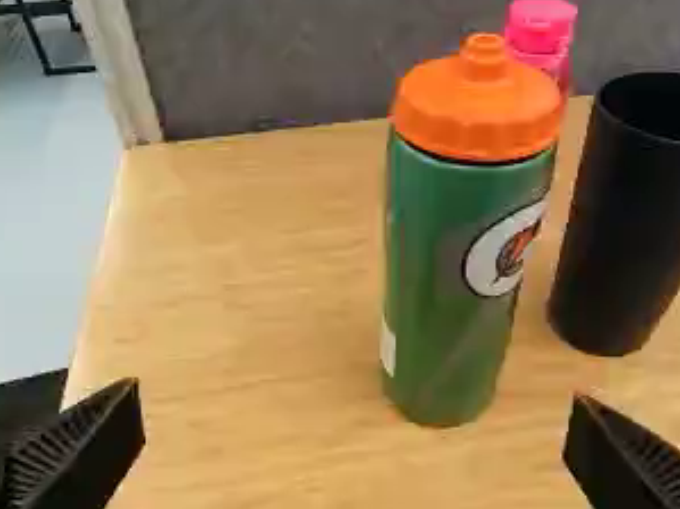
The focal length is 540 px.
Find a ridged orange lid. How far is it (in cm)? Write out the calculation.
Location: (481, 103)
Opposite edges: (394, 97), (562, 97)
Size in the image = 562 - 394 = 168 px
Real size ≈ 6.6 cm
Depth = focal length × real size / size in the image = 540 × 6.6 / 168 = 21.2 cm
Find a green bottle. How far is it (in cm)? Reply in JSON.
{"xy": [446, 294], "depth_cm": 25.6}
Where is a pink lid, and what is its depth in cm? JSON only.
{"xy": [544, 30], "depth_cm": 38.1}
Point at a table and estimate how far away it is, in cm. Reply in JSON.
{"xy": [285, 246], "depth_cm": 46.8}
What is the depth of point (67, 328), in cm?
136.3
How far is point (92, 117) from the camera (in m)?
2.21
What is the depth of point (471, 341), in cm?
28.0
